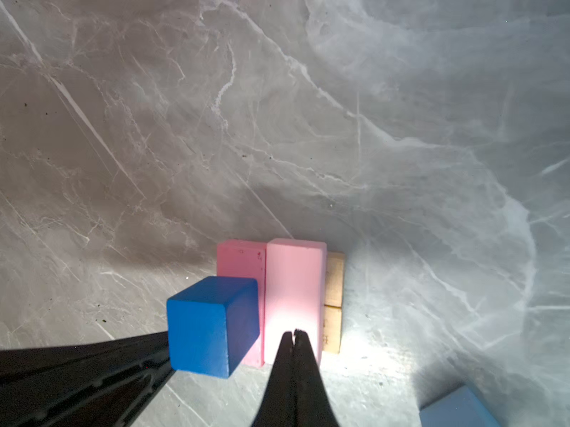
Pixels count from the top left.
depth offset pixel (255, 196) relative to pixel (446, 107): 3.8 centimetres
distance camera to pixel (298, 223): 14.8 centimetres
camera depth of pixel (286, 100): 14.4 centimetres
